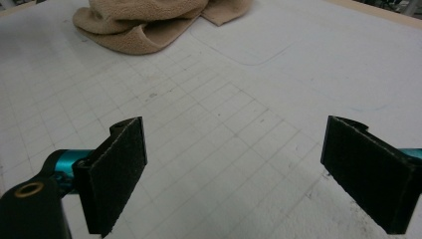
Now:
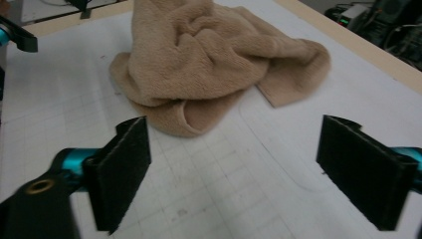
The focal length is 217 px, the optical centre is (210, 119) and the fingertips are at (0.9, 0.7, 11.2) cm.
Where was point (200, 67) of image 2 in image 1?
out of view
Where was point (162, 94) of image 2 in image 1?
[121, 13]
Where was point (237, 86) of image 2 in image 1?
[183, 7]
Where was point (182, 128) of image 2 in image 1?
[143, 43]
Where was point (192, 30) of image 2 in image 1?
out of view
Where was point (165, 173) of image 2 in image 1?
[135, 77]
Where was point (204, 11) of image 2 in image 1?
out of view
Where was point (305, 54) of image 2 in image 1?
out of view
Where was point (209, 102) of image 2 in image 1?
[163, 27]
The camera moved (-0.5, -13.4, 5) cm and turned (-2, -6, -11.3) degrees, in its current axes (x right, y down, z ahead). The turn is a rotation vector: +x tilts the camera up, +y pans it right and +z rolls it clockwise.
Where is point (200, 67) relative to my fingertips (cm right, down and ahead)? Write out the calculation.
Match in image 1: out of view, so can't triangulate
Estimated depth ≈ 24.3 cm
Right of the camera = (x − centre x) × depth ÷ focal length = (200 − 210) × 24.3 ÷ 217 = -1.1 cm
Down from the camera = (y − centre y) × depth ÷ focal length = (67 − 119) × 24.3 ÷ 217 = -5.8 cm
From the fingertips = (right, down, depth) − fingertips = (-1.1, -5.8, 24.3) − (0.9, 0.7, 11.2) = (-2.0, -6.5, 13.1) cm
Between the fingers? no
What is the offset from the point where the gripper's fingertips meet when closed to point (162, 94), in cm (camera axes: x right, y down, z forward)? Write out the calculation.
Match in image 1: (121, 13)
Lens distortion: small
With the camera's turn undone = (121, 13) rotated by (2, 6, 11.3) degrees = (168, -6)
Disparity in y = -6 − 94 = -100 px
Pixels from centre = -6 − 119 = -125 px
Depth = (focal length × move down − pixels from centre × move ahead) ÷ disparity = (217 × (-13.4) − (-125) × 5) ÷ (-100) = (-2907.8 − (-625)) ÷ (-100) = -2282.8 ÷ (-100) = 22.8 cm
Right of the camera = (x − centre x) × depth ÷ focal length = (162 − 210) × 22.8 ÷ 217 = -5.0 cm
Down from the camera = (y − centre y) × depth ÷ focal length = (94 − 119) × 22.8 ÷ 217 = -2.6 cm
From the fingertips = (right, down, depth) − fingertips = (-5.0, -2.6, 22.8) − (0.9, 0.7, 11.2) = (-5.9, -3.3, 11.6) cm
Between the fingers? no
